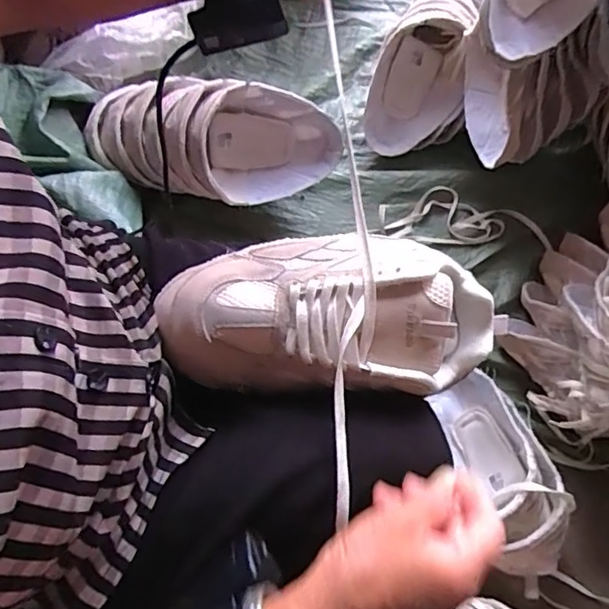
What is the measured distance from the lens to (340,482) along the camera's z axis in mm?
372

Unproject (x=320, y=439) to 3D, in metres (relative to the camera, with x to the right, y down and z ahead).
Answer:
(0.011, 0.096, 0.387)

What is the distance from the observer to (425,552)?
295mm

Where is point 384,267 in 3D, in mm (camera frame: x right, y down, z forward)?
(58, -27, 399)

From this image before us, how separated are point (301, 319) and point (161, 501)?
0.534 feet

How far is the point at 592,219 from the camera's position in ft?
2.845

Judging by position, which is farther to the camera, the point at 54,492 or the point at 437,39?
the point at 437,39

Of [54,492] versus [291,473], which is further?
[291,473]

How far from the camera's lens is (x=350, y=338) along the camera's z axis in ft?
1.270

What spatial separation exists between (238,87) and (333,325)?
51.1 cm

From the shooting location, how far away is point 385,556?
0.963 feet

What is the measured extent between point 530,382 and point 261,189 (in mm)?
500

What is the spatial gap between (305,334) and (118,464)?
6.02 inches

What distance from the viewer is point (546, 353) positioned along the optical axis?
2.522ft

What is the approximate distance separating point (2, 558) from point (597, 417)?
638 millimetres

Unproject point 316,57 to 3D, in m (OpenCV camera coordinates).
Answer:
(0.024, -0.466, 1.026)

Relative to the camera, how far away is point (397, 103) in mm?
931

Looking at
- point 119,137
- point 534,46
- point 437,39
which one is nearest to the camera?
point 534,46

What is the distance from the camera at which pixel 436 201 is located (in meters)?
0.925

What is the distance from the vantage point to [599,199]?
887 millimetres

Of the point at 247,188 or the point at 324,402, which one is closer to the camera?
the point at 324,402

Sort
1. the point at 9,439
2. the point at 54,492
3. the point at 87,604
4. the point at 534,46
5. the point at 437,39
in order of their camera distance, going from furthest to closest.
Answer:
the point at 437,39
the point at 534,46
the point at 87,604
the point at 54,492
the point at 9,439

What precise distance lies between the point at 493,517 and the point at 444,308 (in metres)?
0.138
